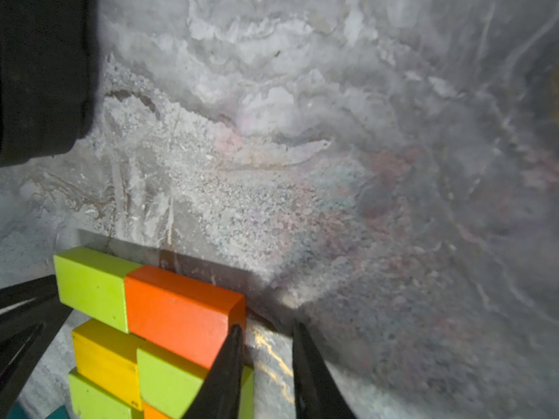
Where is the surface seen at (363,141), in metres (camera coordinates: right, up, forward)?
(0.027, 0.021, 0.077)

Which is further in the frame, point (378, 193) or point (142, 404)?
point (142, 404)

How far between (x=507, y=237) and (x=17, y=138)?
178 millimetres

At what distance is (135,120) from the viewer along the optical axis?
109 millimetres

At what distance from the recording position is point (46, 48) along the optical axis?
0.292 ft

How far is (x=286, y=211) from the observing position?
9.0 cm

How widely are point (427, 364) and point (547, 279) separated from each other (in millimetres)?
41

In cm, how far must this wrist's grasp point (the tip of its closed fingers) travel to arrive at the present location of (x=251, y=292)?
1.9

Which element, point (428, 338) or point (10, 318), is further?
point (10, 318)

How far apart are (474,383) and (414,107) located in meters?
0.083

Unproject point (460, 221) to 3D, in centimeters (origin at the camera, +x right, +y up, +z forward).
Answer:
(5.4, -0.3, 7.2)

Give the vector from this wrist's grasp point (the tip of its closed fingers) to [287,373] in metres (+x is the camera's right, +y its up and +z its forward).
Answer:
(0.007, -0.017, 0.006)

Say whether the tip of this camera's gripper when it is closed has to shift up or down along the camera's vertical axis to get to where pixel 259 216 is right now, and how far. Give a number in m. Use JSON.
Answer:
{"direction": "up", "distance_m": 0.046}

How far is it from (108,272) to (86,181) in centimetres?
5.6

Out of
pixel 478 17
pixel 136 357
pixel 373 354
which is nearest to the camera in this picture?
pixel 478 17

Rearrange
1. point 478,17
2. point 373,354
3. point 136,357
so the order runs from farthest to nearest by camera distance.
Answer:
point 136,357 > point 373,354 > point 478,17

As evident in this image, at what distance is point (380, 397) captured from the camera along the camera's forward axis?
9.0 centimetres

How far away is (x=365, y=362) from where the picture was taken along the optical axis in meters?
0.090

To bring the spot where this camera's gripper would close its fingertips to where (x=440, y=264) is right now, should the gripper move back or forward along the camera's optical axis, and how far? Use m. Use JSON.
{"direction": "back", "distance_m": 0.020}

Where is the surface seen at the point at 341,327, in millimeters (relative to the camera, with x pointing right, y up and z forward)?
(23, -42, 91)

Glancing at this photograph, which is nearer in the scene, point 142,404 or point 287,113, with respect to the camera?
point 287,113

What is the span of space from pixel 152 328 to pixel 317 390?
76 mm

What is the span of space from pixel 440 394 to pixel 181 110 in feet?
0.454

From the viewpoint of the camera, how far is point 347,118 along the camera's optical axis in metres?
0.078

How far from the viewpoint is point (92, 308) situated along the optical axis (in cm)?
11.5

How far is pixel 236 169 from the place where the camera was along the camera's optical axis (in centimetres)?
9.5

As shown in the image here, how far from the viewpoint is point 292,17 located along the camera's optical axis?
7.8 centimetres
